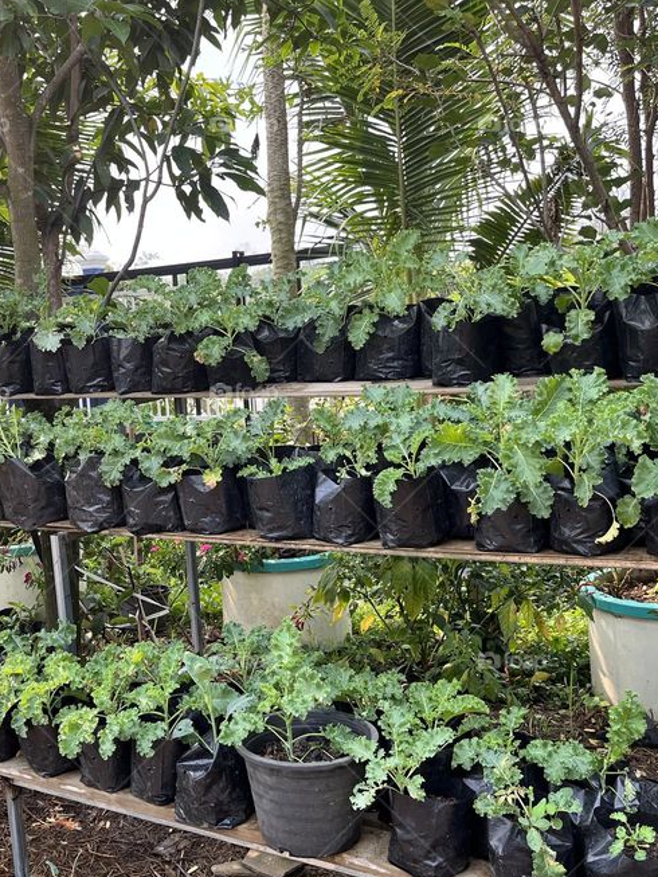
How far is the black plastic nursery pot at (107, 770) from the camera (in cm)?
247.7
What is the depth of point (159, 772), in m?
2.393
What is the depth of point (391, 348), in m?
2.525
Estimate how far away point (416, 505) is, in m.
2.164
